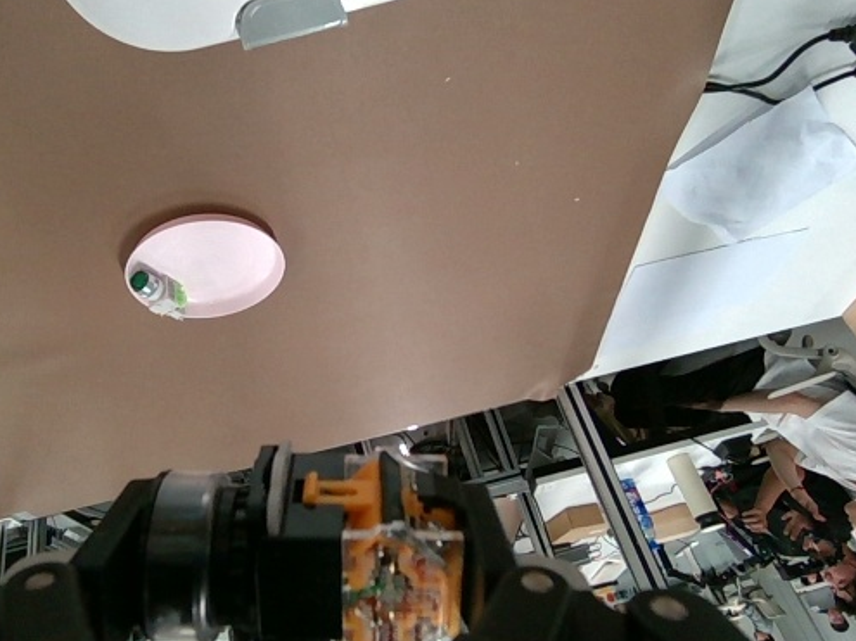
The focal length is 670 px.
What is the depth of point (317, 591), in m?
0.124
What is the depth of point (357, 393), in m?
1.157
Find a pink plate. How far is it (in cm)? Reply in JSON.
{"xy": [223, 258], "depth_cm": 78.2}
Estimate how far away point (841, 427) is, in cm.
196.0
